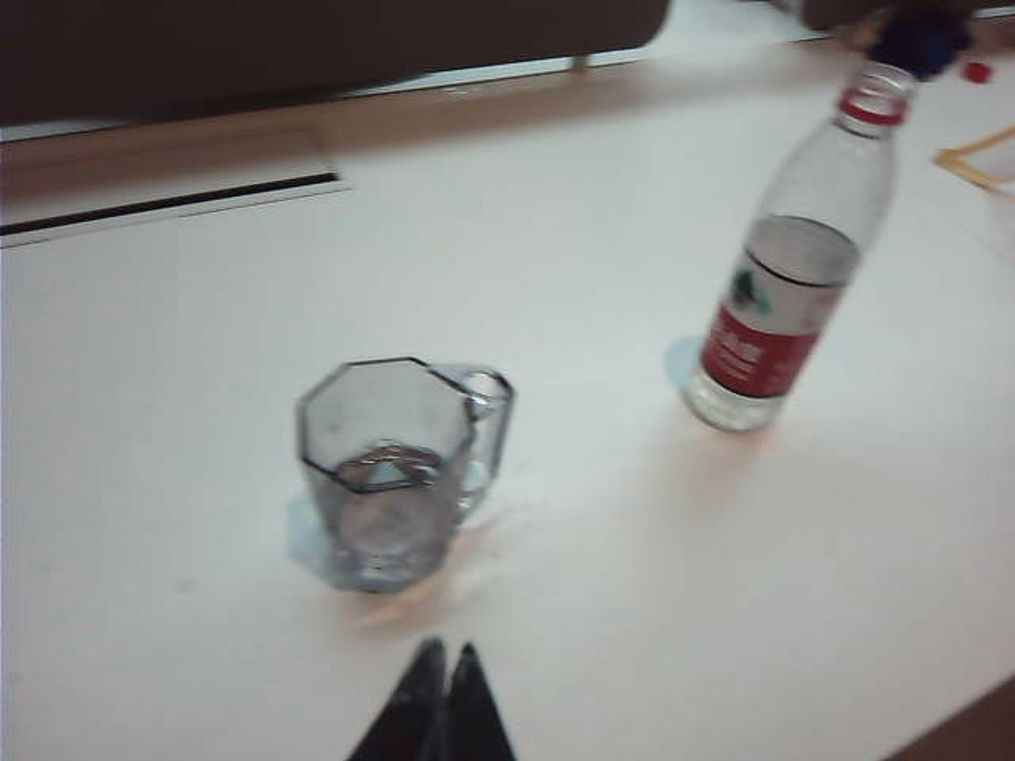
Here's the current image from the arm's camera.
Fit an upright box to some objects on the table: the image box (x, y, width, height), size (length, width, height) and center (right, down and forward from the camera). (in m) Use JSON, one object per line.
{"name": "clear glass mug", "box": [298, 357, 216, 234], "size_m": [0.097, 0.075, 0.104], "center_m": [-0.049, 0.053, 0.363]}

